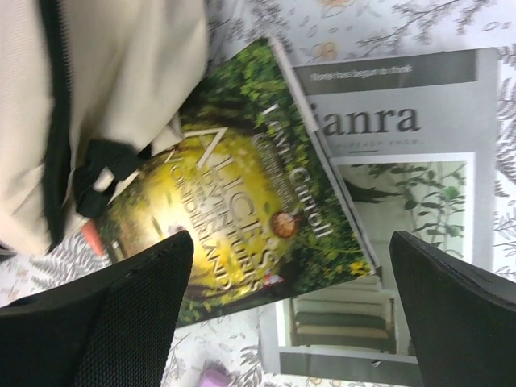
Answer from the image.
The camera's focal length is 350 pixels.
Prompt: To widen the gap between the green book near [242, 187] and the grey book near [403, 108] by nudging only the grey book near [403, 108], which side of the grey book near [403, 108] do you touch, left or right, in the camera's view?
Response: Left

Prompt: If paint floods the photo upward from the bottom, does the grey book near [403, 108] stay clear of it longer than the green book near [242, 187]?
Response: Yes

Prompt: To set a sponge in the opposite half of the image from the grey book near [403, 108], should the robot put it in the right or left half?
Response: Left

